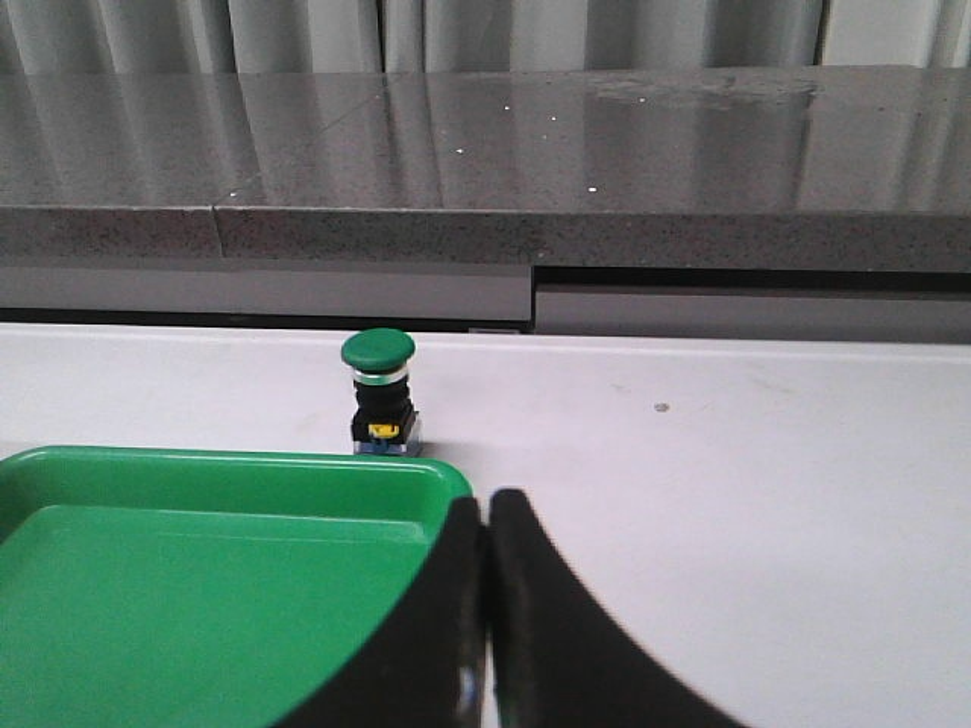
1. For alignment with the green plastic tray at column 184, row 587, how should the TCP move sideways and vertically in the tool frame?
left 13.9 cm; down 15.2 cm
2. How far past the fingertips, in the pointing direction, is the green plastic tray at column 184, row 587?
approx. 18.4 cm
